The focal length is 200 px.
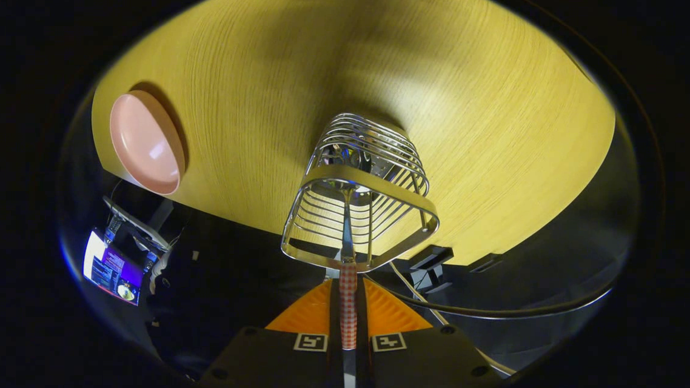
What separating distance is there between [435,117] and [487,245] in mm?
313

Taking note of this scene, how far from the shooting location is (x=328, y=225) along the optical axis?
275 mm

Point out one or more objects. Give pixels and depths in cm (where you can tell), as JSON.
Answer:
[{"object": "lit screen", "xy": [111, 268]}, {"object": "metal shaft", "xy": [346, 229]}, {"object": "wooden desk", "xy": [473, 98], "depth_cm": 11.3}, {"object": "black cable", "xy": [442, 308]}, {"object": "wire cutlery holder", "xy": [357, 190]}, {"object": "small black block", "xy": [430, 262], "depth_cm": 32.4}]

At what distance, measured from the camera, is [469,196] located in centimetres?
20.3

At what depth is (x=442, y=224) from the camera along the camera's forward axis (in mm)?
252

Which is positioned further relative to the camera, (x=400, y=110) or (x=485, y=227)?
(x=485, y=227)

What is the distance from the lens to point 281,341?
5.4 centimetres

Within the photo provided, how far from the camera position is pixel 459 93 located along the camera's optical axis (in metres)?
0.114

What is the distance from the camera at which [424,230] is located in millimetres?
102

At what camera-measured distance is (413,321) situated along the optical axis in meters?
0.075

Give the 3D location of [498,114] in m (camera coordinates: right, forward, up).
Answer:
(0.127, 0.117, 0.079)

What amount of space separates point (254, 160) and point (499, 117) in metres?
0.238

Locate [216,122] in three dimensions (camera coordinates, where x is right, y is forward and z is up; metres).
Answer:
(-0.128, 0.156, 0.084)

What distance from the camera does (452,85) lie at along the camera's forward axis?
0.109 meters

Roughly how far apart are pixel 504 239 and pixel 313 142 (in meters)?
0.381

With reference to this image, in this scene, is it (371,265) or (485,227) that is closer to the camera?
(371,265)

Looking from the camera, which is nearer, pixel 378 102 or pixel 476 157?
pixel 378 102

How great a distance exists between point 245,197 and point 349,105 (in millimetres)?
191
